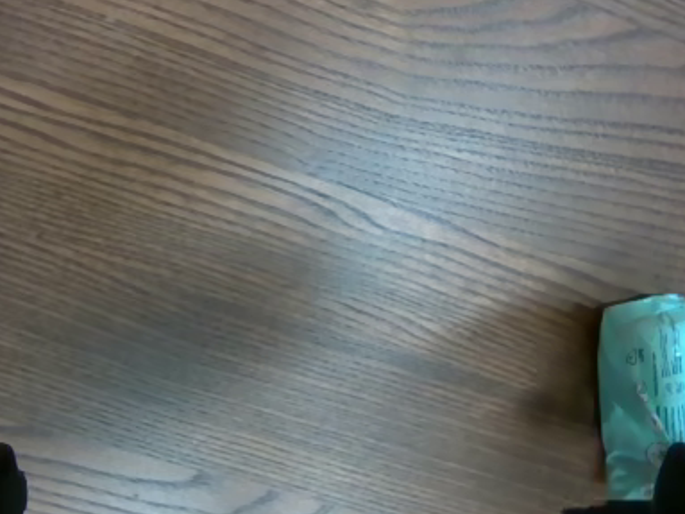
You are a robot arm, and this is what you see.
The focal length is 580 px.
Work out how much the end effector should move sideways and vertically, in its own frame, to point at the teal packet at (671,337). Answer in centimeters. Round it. 17 centimeters right, 8 centimeters down.
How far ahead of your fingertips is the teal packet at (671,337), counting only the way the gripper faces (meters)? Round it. 0.16 meters.
